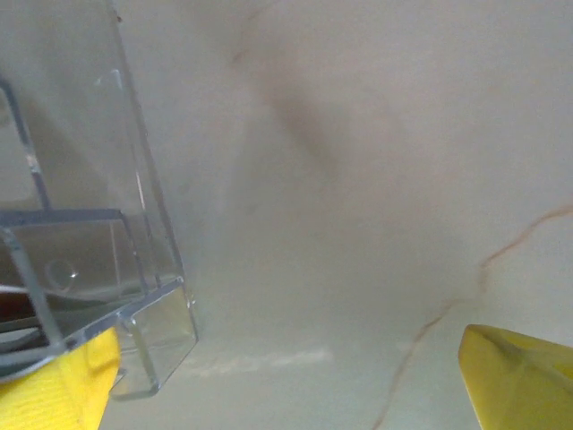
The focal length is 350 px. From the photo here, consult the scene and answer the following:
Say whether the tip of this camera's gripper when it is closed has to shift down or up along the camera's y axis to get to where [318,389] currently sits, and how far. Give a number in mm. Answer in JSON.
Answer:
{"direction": "down", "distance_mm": 22}

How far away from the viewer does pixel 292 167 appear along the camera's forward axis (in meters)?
0.098

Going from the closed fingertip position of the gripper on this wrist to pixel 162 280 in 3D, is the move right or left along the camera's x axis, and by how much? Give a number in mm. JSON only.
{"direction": "left", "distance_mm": 38}

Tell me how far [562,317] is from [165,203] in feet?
0.403

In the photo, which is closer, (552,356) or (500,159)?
(552,356)

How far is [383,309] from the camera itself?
106mm

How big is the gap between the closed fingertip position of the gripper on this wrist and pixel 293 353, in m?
0.018

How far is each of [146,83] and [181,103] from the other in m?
0.011

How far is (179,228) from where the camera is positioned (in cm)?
10.2

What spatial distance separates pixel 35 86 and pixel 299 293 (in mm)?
94

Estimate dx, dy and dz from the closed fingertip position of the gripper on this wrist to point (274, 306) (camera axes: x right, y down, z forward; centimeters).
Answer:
(-0.4, -0.6, 1.3)

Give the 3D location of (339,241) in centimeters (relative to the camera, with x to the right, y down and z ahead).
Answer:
(1.6, 0.8, 10.2)

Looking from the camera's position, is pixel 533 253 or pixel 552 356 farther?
pixel 533 253

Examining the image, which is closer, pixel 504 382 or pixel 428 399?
pixel 504 382

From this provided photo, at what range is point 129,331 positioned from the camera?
0.350ft

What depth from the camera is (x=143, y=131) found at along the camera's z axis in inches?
3.83

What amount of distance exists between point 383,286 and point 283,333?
0.111ft

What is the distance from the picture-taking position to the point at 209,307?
0.107 m

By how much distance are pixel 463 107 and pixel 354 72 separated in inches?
1.21

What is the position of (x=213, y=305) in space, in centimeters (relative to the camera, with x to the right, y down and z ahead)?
(-2.2, 2.8, 10.7)

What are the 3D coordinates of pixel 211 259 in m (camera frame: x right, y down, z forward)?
(-0.022, 0.013, 0.104)

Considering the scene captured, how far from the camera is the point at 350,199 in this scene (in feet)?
0.326

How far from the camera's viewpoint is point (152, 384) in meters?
0.113

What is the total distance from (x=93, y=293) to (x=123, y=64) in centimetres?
6.6

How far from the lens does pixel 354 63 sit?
9.2cm
